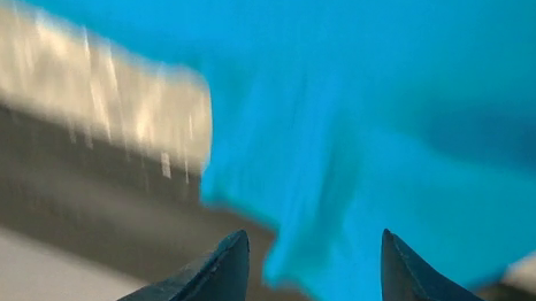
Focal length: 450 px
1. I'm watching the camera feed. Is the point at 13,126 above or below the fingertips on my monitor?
Above.
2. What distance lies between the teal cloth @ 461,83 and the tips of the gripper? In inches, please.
Approximately 3.7 inches.
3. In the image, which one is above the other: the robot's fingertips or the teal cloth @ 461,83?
The teal cloth @ 461,83.
